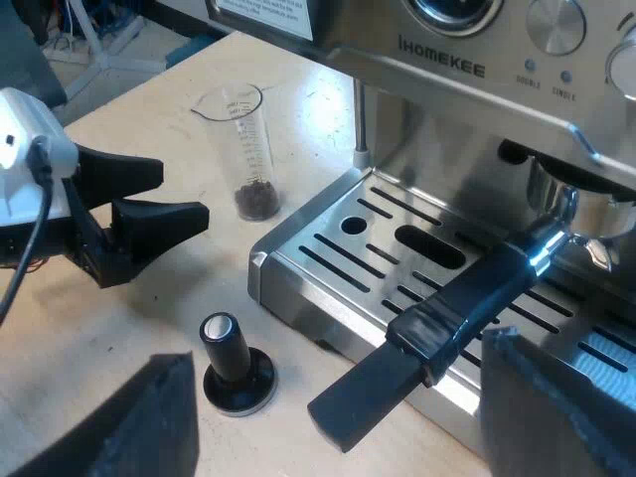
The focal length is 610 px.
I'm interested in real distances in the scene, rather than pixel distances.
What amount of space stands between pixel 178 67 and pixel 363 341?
50.2 centimetres

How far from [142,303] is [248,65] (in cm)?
36.3

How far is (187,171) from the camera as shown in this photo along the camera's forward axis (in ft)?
1.992

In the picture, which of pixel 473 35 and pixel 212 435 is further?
pixel 212 435

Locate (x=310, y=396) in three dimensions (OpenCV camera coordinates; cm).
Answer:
(-1.1, 10.1, 42.1)

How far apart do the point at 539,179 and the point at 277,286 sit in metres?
0.206

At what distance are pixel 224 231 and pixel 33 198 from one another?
0.184 meters

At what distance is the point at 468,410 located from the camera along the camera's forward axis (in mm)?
345

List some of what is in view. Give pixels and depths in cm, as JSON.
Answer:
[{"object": "holder", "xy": [467, 308], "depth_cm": 25.9}, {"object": "black-knobbed tamper", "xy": [237, 368], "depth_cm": 39.9}, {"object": "espresso machine", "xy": [417, 248], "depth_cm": 43.1}]

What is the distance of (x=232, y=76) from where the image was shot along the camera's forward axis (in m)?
0.721

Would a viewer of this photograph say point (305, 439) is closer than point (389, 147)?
Yes

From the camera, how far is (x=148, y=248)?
422 mm

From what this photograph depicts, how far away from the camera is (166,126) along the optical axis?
0.665 metres

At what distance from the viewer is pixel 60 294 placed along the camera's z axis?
51.3 centimetres

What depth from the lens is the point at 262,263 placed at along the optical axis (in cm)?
43.6

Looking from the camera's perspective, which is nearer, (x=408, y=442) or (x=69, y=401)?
(x=408, y=442)

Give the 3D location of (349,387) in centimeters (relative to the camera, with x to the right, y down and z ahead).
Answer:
(0.9, 5.5, 24.2)

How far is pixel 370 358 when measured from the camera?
0.822 feet
